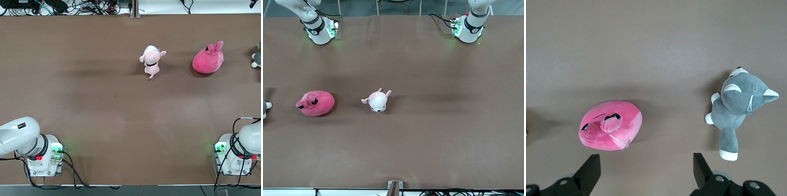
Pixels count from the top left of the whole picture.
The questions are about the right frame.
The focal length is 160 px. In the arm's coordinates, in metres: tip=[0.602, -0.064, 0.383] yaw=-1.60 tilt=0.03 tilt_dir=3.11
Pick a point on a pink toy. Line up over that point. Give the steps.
Pink toy: pixel (612, 126)
Where the gripper would land: (653, 99)
Gap right in the image: about -0.092 m
Gap up in the image: about -0.033 m
Image right, in the arm's axes = (cos(yaw), sin(yaw)) = (cos(-1.60), sin(-1.60)) = (-0.029, -1.000)
Image up, in the arm's axes = (-sin(yaw), cos(yaw)) = (1.000, -0.029)
Move = gap right * image right + gap up * image up = -0.092 * (-0.029, -1.000) + (-0.033) * (1.000, -0.029) = (-0.030, 0.093) m
Target = tip + move = (0.602, -0.064) + (-0.030, 0.093) = (0.572, 0.029) m
Length of the move = sqrt((-0.030)^2 + 0.093^2) = 0.098 m
Lined up before the move (within 0.02 m)? 0.098 >= 0.02, so no
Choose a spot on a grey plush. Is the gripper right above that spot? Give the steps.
Grey plush: pixel (738, 110)
Where the gripper would land: (653, 99)
Gap right in the image: about 0.233 m
Gap up in the image: about -0.014 m
Image right, in the arm's axes = (cos(yaw), sin(yaw)) = (cos(-1.60), sin(-1.60)) = (-0.029, -1.000)
Image up, in the arm's axes = (-sin(yaw), cos(yaw)) = (1.000, -0.029)
Move = gap right * image right + gap up * image up = 0.233 * (-0.029, -1.000) + (-0.014) * (1.000, -0.029) = (-0.021, -0.233) m
Target = tip + move = (0.602, -0.064) + (-0.021, -0.233) = (0.581, -0.297) m
Length of the move = sqrt((-0.021)^2 + (-0.233)^2) = 0.234 m
Lined up (within 0.02 m)? 0.234 >= 0.02, so no
